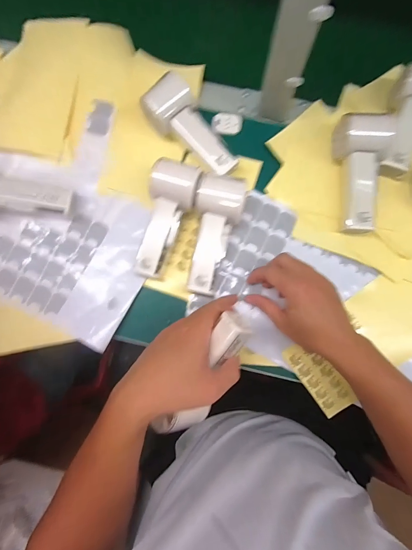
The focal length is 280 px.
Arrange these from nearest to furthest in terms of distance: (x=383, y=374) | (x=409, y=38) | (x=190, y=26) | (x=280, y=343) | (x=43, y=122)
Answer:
(x=383, y=374), (x=280, y=343), (x=43, y=122), (x=190, y=26), (x=409, y=38)

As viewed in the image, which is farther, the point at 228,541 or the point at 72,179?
the point at 72,179

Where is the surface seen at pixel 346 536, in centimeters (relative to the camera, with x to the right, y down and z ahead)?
(11.3, 21.0, 22.5)

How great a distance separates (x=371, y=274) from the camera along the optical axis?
375 millimetres

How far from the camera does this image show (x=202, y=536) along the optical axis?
8.86 inches

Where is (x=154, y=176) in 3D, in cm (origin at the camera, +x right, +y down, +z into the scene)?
(-6.5, -12.3, 34.9)

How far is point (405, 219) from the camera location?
0.377 metres

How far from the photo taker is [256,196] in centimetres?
39.1

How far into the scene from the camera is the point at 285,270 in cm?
32.9

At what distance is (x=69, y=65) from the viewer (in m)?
0.409

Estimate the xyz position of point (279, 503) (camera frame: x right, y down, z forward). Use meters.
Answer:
(0.066, 0.205, 0.250)

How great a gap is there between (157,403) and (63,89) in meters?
0.446

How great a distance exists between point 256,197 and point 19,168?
324mm

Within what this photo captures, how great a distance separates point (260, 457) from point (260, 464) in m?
0.015

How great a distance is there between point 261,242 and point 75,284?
0.854ft

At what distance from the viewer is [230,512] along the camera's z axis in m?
0.244

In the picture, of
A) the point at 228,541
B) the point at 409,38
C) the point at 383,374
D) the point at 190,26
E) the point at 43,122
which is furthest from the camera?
the point at 409,38

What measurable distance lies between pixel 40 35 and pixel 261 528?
0.664m

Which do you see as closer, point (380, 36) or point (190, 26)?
point (190, 26)

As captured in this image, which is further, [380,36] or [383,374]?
[380,36]

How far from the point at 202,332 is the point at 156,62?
0.397m

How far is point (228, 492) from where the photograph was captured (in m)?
0.269

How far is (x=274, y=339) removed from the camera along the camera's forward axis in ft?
1.196
